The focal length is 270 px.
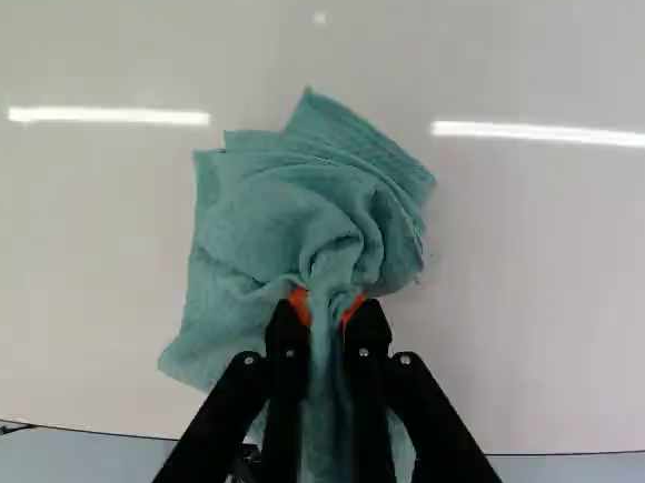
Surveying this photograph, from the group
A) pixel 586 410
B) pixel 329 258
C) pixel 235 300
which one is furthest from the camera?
pixel 586 410

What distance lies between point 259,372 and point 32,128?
27.9cm

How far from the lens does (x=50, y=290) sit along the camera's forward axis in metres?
0.216

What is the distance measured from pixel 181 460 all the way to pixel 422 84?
0.840ft

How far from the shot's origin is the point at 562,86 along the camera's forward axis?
198 millimetres

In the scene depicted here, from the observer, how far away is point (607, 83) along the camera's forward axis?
7.74 inches

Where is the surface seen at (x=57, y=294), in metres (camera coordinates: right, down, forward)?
(-0.219, 0.044, 0.216)

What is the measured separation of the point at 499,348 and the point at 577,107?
0.641 feet

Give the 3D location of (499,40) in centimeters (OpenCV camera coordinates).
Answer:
(13.6, -15.4, 20.0)

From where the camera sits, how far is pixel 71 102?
21.4cm

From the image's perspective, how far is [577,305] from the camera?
0.651 ft

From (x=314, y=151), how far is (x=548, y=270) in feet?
0.651

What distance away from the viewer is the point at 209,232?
161 millimetres

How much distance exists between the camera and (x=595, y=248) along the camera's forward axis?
19.8 centimetres

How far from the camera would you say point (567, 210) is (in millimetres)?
199

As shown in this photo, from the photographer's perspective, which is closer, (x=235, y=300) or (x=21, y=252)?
(x=235, y=300)

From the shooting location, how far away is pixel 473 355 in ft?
0.663

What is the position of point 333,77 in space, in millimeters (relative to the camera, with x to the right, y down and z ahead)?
(8, -127, 206)

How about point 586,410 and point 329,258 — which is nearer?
point 329,258

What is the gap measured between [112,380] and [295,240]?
20.5 cm

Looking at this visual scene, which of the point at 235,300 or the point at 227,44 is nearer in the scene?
the point at 235,300

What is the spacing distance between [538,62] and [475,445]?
262 mm

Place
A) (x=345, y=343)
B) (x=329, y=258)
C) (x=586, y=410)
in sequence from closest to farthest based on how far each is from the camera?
(x=345, y=343)
(x=329, y=258)
(x=586, y=410)
